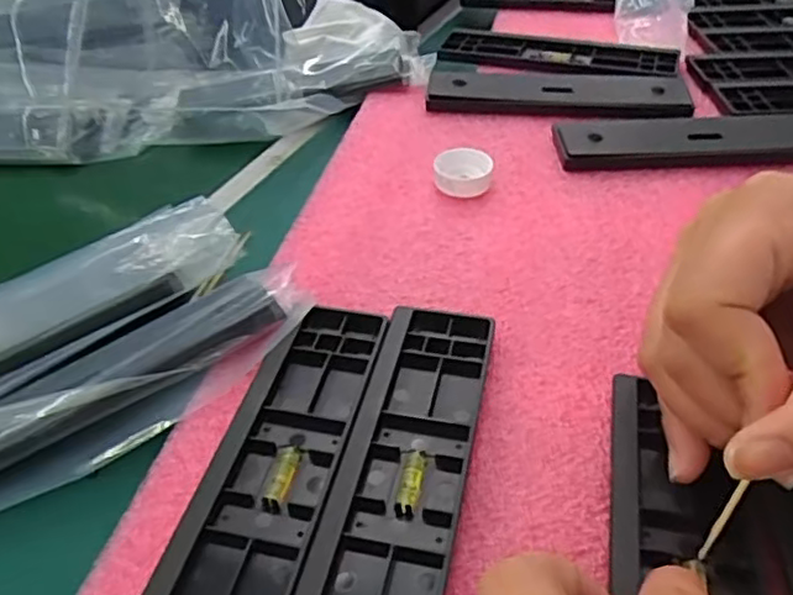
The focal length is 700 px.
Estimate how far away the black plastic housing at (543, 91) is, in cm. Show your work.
Edges: (426, 91), (691, 99)
Real size ≈ 16.6 cm
Apparent size = √((691 − 426)² + (99 − 91)²) = 265 px
Depth = focal length × real size ÷ apparent size = 700 × 16.6 ÷ 265 = 43.8 cm
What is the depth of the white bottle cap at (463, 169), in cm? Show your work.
Edges: (432, 171), (493, 171)
Real size ≈ 3.2 cm
Apparent size = 493 − 432 = 61 px
Depth = focal length × real size ÷ apparent size = 700 × 3.2 ÷ 61 = 36.7 cm
